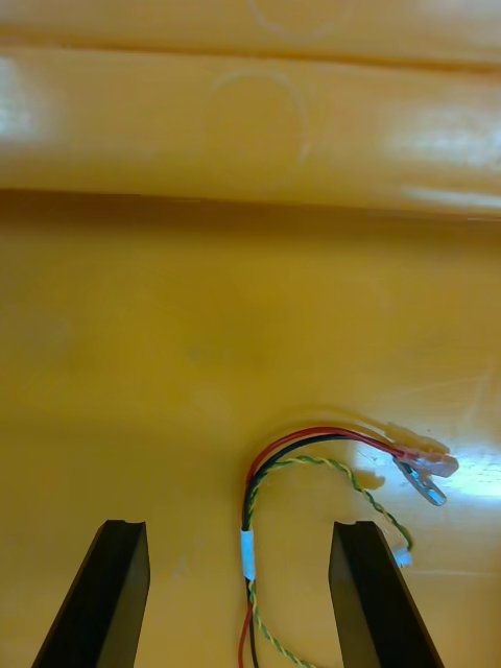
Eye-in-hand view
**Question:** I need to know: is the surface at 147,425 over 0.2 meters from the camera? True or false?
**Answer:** false

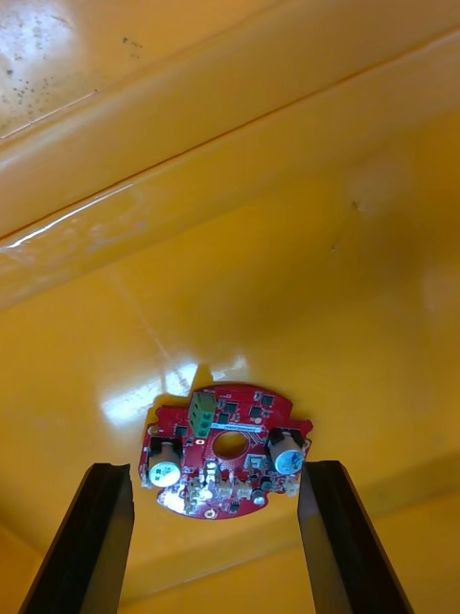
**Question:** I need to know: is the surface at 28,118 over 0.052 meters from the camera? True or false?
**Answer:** true

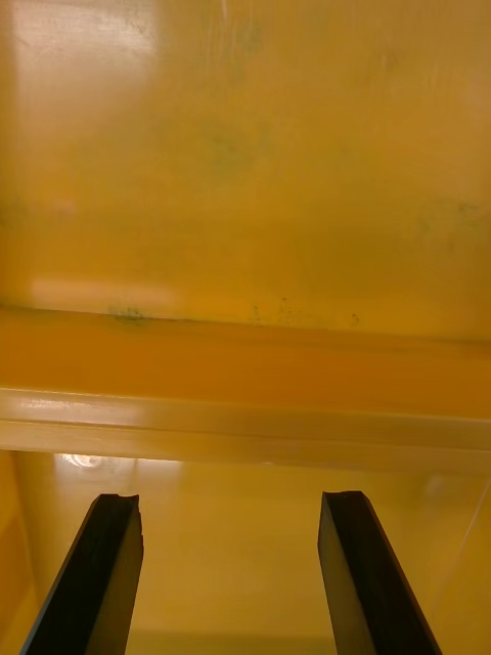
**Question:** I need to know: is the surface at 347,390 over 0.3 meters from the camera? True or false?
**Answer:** false

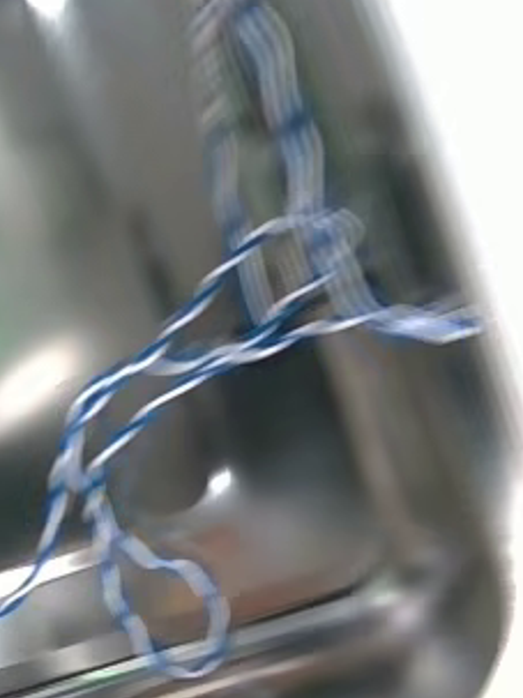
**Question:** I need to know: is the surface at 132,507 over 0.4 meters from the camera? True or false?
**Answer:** false

